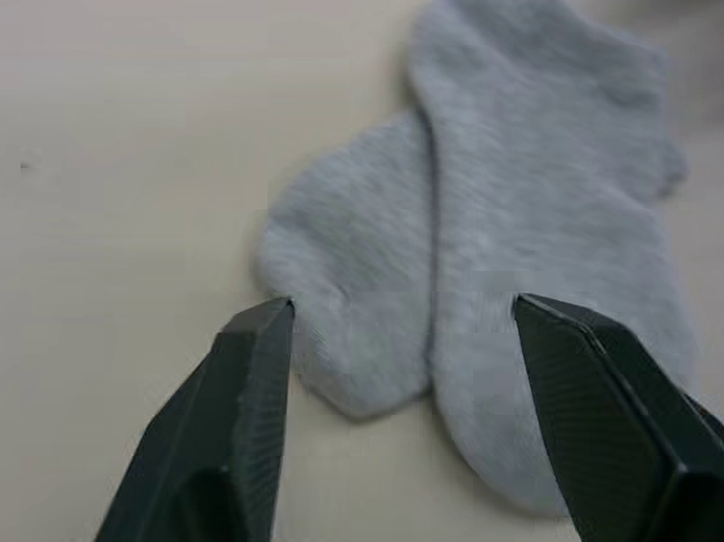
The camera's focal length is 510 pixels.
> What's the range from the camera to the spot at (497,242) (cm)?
16.5 centimeters
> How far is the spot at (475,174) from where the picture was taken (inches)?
6.8 inches
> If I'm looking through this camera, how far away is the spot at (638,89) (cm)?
19.3 centimeters
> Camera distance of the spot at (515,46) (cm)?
19.5 centimeters
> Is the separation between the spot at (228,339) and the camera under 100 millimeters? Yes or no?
yes
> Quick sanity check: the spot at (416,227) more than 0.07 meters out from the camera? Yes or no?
yes
